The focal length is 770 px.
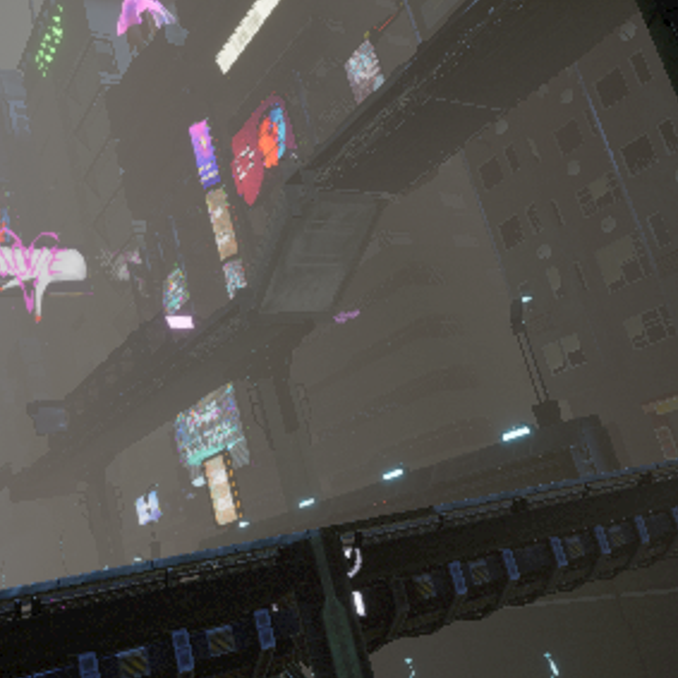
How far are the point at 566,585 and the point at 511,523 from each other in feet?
8.98

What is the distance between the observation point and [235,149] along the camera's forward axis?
51.5 meters

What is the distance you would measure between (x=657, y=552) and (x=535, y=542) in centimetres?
381

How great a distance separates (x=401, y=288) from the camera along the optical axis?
43.1 meters

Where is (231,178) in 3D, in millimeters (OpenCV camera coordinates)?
(-8275, -11615, 56499)

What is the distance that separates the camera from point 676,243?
3171 centimetres

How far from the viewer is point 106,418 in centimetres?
4923

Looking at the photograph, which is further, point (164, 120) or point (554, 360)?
point (164, 120)

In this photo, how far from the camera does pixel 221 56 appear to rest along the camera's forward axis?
5460 cm

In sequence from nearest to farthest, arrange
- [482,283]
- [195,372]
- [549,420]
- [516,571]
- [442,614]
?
1. [442,614]
2. [516,571]
3. [549,420]
4. [195,372]
5. [482,283]

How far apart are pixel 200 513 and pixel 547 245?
3591cm

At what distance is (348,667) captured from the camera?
11422 millimetres

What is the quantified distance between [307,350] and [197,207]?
63.3 ft

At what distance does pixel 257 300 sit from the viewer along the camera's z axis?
120 ft

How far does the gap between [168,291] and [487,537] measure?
4851 cm

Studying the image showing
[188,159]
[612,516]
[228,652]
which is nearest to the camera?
[228,652]

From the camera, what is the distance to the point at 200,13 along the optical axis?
2317 inches

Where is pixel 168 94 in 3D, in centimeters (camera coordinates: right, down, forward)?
(-1426, -1983, 6250)

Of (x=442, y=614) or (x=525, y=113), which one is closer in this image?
(x=442, y=614)

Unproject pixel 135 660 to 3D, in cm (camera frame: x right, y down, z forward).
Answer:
(-266, 419, 939)

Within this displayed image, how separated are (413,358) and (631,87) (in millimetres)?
15891

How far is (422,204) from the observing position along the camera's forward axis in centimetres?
4899

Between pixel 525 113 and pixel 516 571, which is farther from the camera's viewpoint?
pixel 525 113
